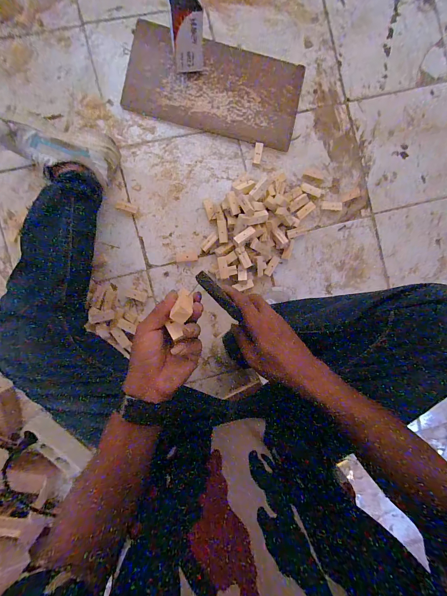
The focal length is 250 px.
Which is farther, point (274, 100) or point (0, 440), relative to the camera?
point (274, 100)

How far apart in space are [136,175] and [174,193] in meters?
0.099

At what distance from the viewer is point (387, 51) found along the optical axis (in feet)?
2.097

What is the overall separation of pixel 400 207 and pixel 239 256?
459mm

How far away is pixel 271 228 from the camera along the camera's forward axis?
60.7 centimetres

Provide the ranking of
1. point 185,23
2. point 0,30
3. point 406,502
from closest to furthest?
point 406,502 < point 185,23 < point 0,30

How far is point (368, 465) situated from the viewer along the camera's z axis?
0.305 meters

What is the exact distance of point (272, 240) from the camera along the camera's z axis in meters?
0.616

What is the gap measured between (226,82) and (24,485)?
1001 mm

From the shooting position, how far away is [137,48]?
58.7 centimetres

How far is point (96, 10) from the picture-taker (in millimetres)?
586

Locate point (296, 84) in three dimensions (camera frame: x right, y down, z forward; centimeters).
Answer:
(18.1, -52.6, 62.3)

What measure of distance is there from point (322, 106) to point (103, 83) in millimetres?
534

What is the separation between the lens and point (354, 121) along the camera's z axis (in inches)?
25.37

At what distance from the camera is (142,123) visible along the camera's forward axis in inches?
23.75

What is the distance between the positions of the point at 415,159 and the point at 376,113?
6.14 inches

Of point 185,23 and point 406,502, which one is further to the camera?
point 185,23

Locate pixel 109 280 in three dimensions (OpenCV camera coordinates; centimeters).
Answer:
(-27.3, -4.3, 60.6)

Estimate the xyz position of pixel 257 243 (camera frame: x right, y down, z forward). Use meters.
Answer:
(0.082, -0.130, 0.602)

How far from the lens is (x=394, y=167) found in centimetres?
65.8

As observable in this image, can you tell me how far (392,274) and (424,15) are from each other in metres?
0.652

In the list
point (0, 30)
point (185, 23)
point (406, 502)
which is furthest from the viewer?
point (0, 30)

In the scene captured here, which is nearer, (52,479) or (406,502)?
(406,502)
